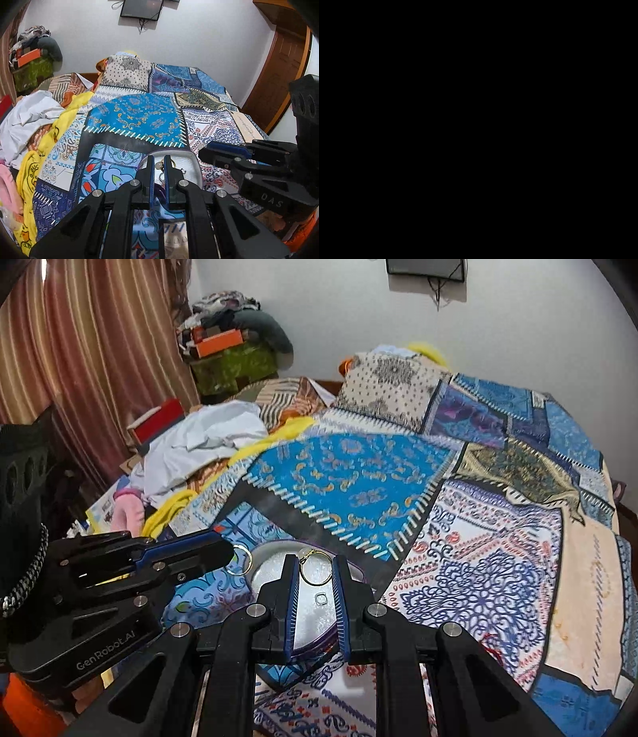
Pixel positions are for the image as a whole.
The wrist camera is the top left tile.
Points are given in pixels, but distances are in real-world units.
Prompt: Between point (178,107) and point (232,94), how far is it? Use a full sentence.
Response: The real-world distance between point (232,94) and point (178,107) is approximately 1.990 m.

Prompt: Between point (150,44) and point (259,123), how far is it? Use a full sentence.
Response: The real-world distance between point (259,123) and point (150,44) is approximately 1.927 m.

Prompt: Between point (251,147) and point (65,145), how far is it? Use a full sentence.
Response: The real-world distance between point (65,145) and point (251,147) is approximately 0.306 m.

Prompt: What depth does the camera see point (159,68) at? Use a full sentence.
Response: Point (159,68) has a depth from the camera of 0.650 m.

